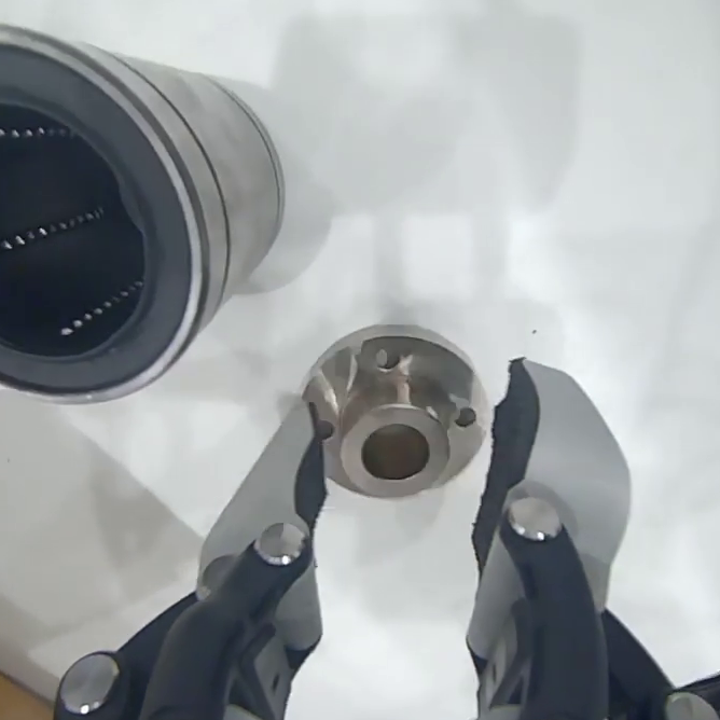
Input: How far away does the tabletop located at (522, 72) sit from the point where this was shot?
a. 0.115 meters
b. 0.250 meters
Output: a
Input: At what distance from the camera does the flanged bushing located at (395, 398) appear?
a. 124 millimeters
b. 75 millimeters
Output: a
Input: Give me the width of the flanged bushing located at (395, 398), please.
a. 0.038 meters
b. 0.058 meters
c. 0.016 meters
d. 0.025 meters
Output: a
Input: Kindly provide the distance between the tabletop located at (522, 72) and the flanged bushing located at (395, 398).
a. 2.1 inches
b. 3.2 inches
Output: b
